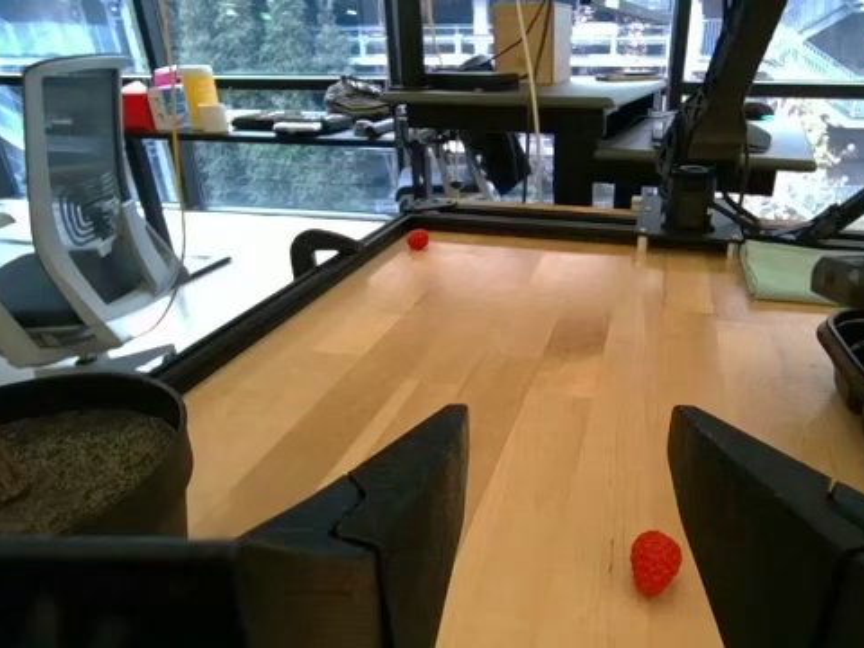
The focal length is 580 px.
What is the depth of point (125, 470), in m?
0.232
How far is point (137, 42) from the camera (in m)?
3.145
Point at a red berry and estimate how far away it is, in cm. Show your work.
Location: (656, 555)
Opposite edges: (656, 531), (656, 594)
Apparent span = 594 - 531 = 63 px
Actual span: about 2.9 cm
Distance from the camera = focal length * actual span / apparent span = 580 * 2.9 / 63 = 26.7 cm
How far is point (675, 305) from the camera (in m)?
0.605
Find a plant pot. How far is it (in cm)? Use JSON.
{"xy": [144, 512], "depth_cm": 22.0}
